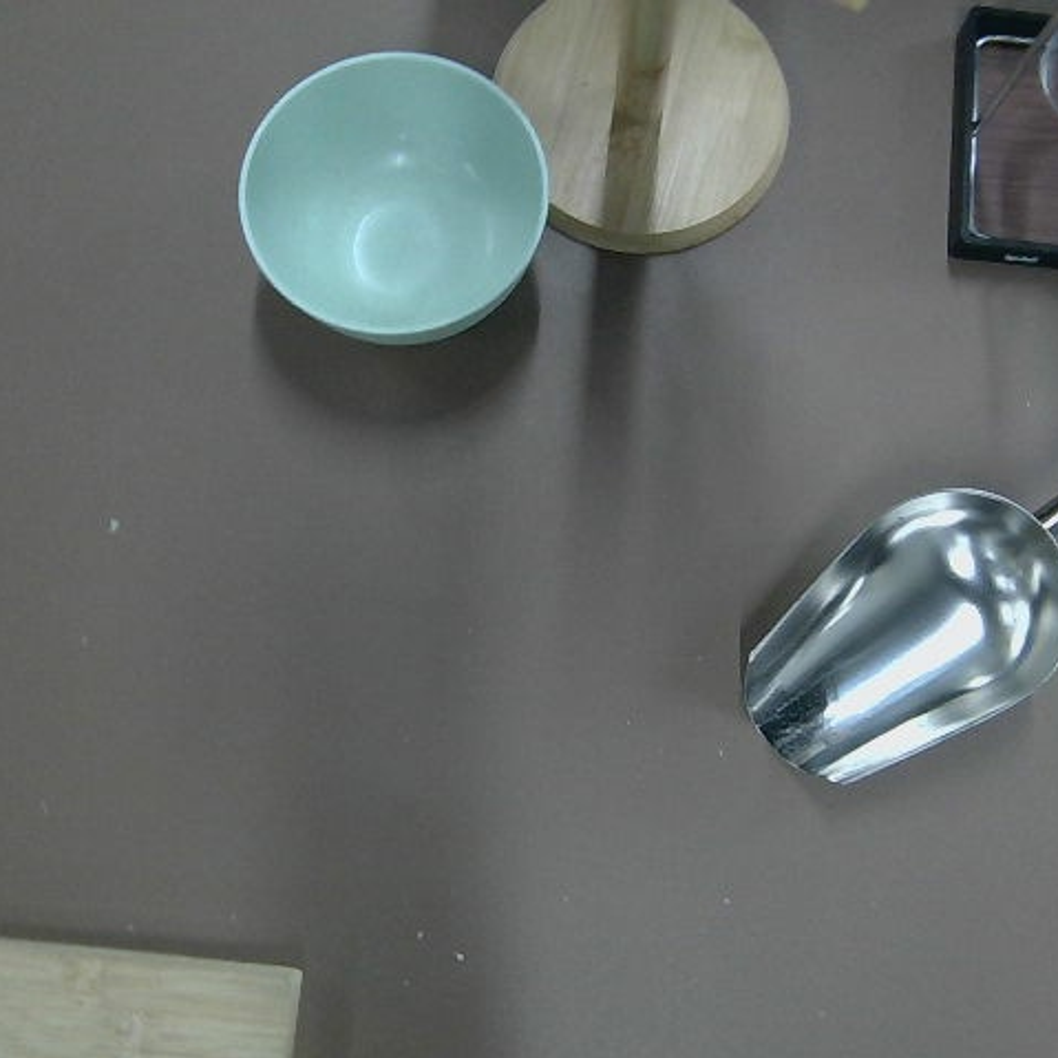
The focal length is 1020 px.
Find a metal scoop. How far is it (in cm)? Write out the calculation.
Pixel: (937, 623)
Edges: (950, 491), (1044, 679)
Span in the image = √((1044 - 950)² + (679 - 491)²) = 210 px
Actual span ≈ 8.8 cm
Depth = focal length · actual span / span in the image = 1020 · 8.8 / 210 = 42.7 cm
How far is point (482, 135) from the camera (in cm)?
47.8
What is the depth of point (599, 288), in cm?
50.1
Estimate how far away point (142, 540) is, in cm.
47.0
